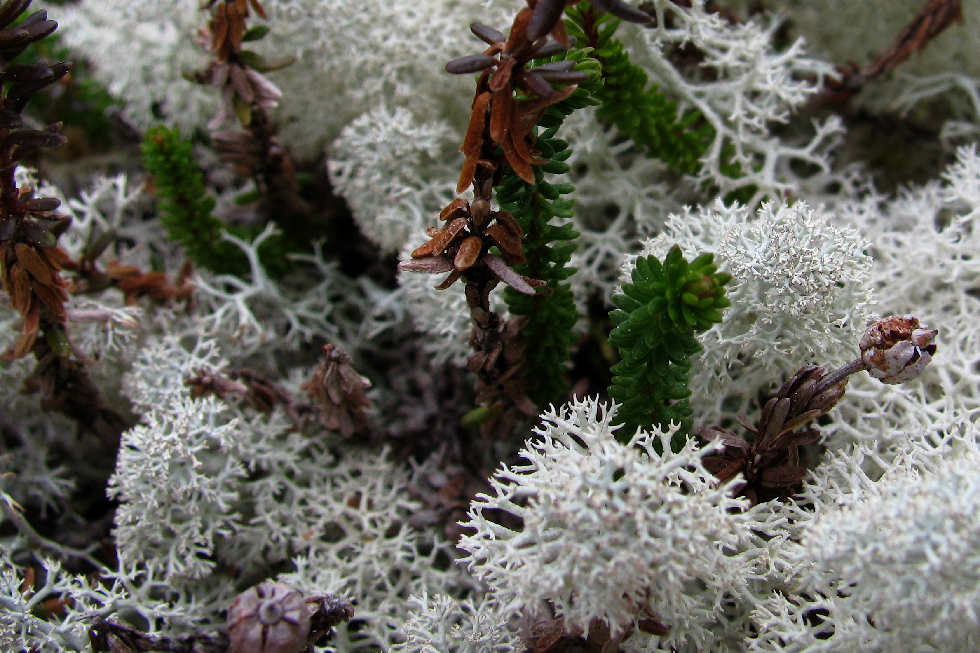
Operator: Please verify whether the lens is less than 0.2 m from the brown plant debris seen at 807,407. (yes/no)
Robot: Yes
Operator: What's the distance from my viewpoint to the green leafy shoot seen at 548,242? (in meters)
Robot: 0.090 m
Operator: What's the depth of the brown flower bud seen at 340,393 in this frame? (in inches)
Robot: 3.9 in
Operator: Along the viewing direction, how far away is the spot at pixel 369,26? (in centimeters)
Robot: 11.2 cm
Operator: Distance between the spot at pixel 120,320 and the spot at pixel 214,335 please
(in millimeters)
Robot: 11 mm
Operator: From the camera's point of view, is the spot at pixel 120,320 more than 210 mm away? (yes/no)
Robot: No
